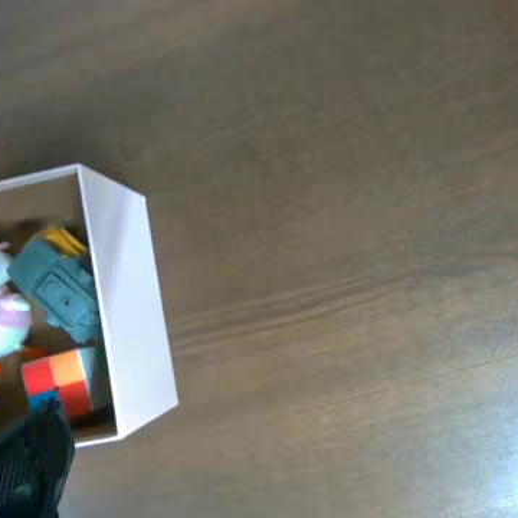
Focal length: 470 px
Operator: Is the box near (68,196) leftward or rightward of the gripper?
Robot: left
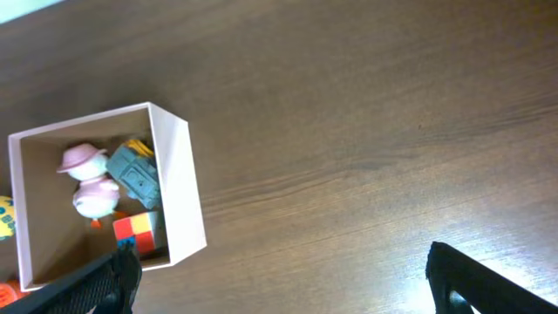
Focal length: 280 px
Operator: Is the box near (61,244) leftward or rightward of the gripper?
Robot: left
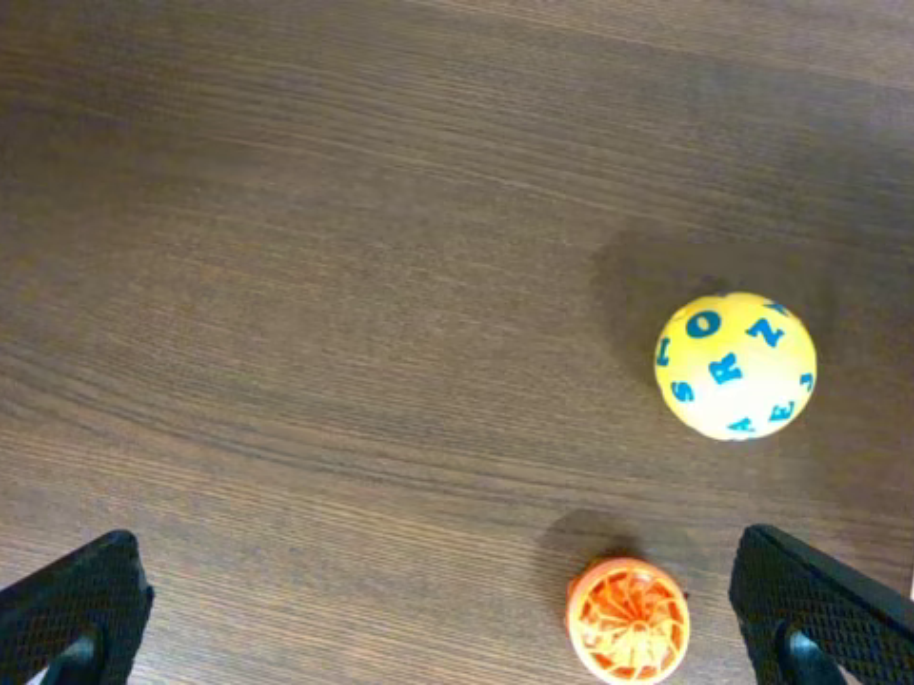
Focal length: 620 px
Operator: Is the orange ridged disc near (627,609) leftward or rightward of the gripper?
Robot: right
